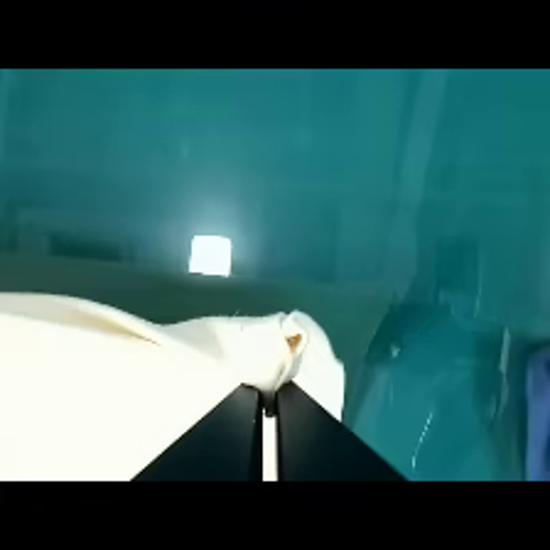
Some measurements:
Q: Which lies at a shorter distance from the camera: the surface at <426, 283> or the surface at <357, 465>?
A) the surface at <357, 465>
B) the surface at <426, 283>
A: A
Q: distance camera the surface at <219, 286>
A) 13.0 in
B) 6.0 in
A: A
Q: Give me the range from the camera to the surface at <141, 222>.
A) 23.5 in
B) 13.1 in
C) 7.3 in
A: B
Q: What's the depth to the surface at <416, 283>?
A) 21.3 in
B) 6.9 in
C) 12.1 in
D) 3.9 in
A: C
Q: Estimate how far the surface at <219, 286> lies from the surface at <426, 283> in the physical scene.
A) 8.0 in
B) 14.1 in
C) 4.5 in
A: C
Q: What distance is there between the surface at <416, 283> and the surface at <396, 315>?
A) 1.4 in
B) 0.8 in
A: B
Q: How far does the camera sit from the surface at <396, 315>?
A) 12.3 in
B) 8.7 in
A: A
